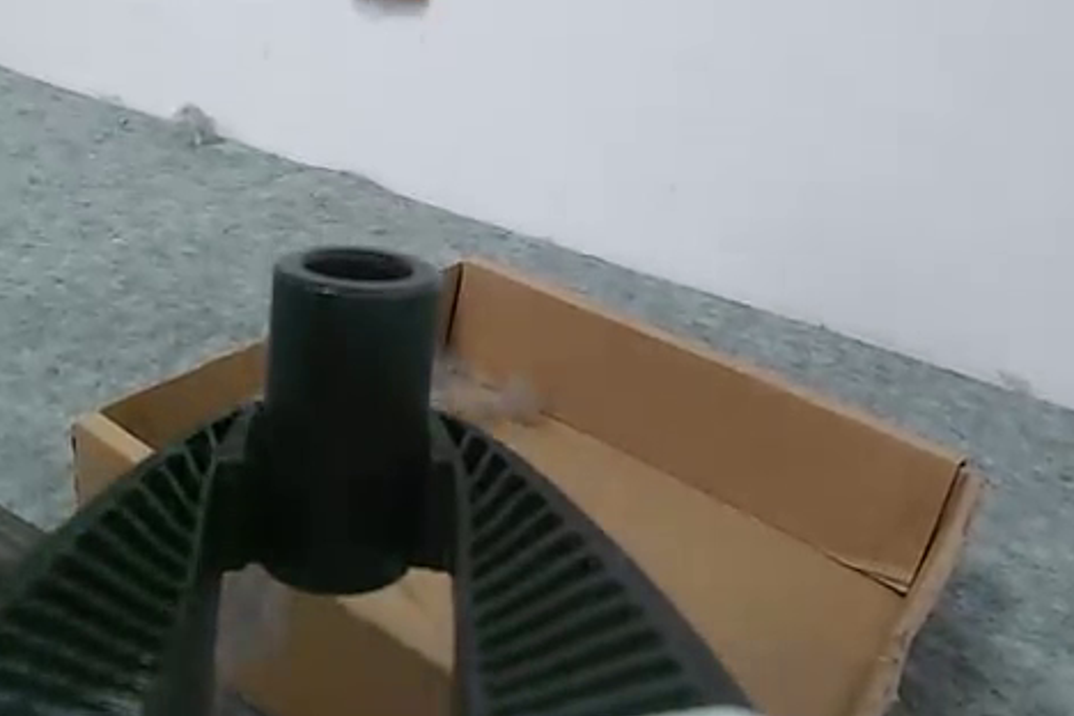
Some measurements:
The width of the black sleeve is 19 mm.
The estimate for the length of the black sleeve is 38 mm.
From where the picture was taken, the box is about 301 mm away.
